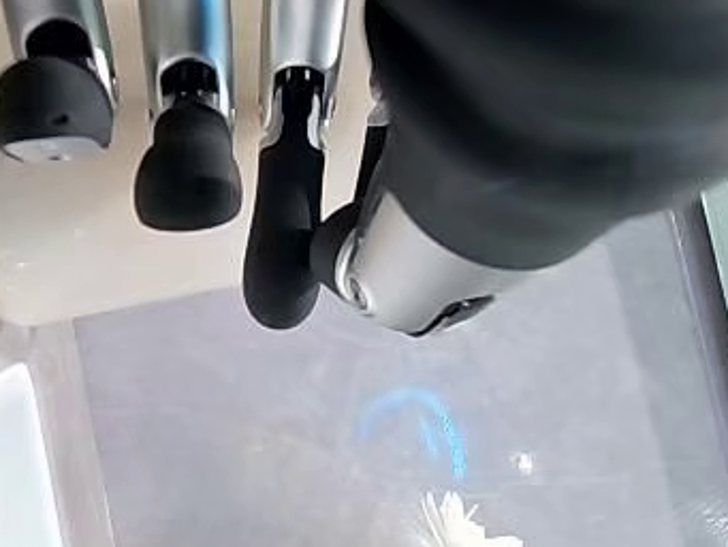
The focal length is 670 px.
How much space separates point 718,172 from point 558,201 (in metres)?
0.014

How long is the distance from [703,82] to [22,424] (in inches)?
6.88

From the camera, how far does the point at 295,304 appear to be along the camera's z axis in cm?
13.3

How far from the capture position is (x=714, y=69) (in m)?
0.055

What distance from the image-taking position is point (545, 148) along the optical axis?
0.215 feet

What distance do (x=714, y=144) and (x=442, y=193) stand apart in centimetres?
2.6

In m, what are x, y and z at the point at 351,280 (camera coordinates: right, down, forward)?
(-0.002, 0.001, 0.117)

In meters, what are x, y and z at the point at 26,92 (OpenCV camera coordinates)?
(-0.053, -0.028, 0.098)

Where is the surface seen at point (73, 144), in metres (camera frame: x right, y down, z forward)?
(-0.048, -0.022, 0.106)

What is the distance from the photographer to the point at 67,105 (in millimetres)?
102

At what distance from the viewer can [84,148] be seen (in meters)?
0.110

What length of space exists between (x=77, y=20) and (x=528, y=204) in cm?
8.0

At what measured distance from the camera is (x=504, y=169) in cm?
6.9

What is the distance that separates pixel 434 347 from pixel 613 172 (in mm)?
458

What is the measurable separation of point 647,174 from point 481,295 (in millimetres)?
37

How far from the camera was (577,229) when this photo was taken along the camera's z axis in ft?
0.255

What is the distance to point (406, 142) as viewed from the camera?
7.4cm

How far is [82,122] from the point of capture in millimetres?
104
